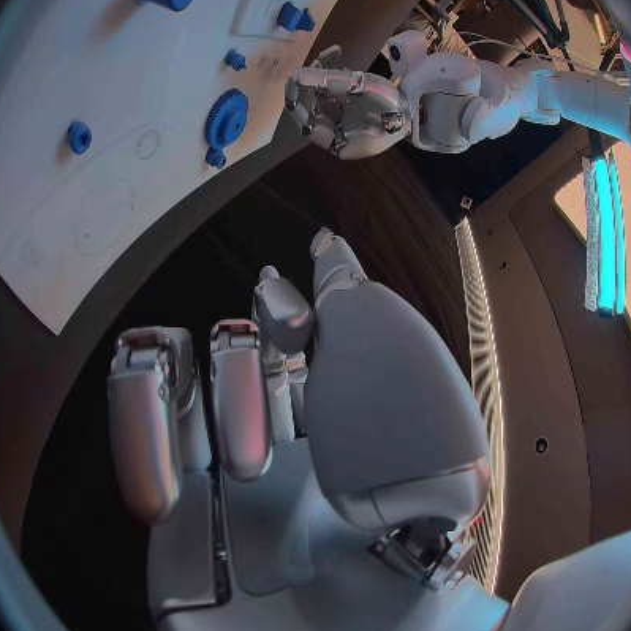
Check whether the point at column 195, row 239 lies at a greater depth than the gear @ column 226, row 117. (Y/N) Y
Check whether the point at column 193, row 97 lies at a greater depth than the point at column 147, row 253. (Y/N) N
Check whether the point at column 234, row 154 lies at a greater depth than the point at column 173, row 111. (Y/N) Y
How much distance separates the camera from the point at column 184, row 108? approximately 13.5 cm
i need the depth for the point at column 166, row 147 approximately 14.9 cm
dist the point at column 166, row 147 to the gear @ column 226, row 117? approximately 7.0 cm
